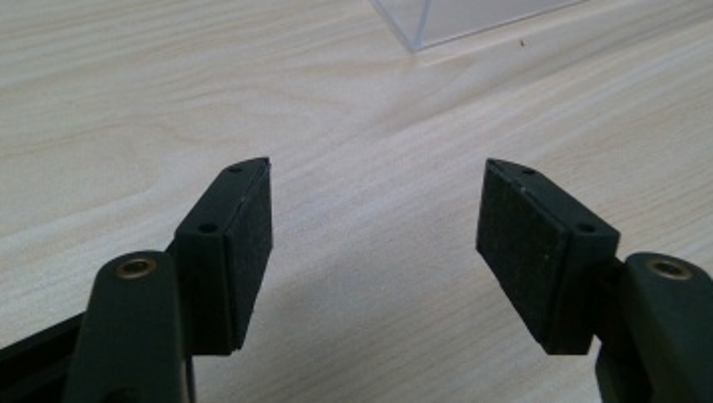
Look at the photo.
- What's the depth to the surface at x=526, y=358? Roughly is fine.
- 0.13 m
- In terms of distance from the camera, by what margin does the surface at x=324, y=2 exceed the surface at x=506, y=334? Roughly is fine.
- 0.06 m
- Camera distance of the surface at x=688, y=14? Roughly is fine.
- 0.21 m
- Depth of the surface at x=272, y=128 from the viewer? Roughly is fine.
- 0.16 m
